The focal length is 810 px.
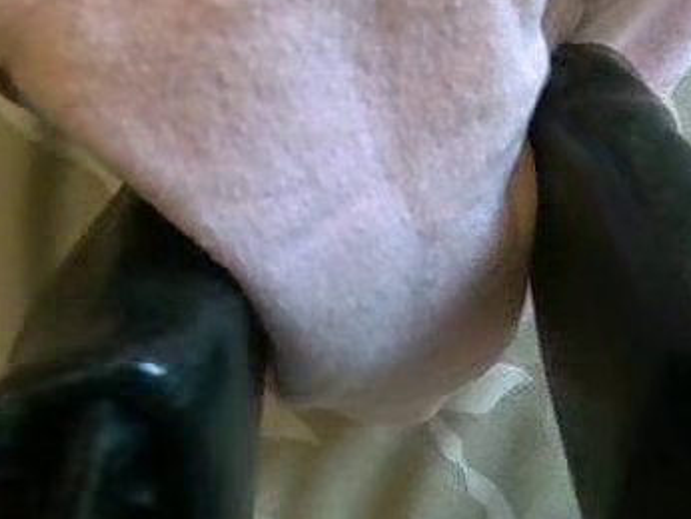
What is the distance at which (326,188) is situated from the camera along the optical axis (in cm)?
6.1

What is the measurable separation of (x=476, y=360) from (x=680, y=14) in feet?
0.21

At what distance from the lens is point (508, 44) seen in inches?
2.43

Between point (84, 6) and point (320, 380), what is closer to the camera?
point (84, 6)

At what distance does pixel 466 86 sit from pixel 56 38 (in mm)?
31

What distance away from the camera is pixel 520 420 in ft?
0.35

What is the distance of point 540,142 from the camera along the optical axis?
0.07 meters

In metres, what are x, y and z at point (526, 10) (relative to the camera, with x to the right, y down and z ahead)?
(0.014, -0.020, 0.062)

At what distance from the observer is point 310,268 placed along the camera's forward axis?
63mm

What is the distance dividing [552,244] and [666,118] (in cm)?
1.5

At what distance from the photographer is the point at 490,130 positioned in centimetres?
6.5

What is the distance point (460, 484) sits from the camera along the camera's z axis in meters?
0.11

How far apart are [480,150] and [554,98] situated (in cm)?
1.1

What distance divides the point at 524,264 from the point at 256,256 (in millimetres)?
30

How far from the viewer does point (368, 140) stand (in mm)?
61

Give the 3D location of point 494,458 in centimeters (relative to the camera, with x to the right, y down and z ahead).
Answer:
(2.0, 2.7, 11.1)

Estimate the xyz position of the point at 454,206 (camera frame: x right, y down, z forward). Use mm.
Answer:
(9, -5, 67)

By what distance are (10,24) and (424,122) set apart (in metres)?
0.03

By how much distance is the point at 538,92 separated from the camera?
67mm
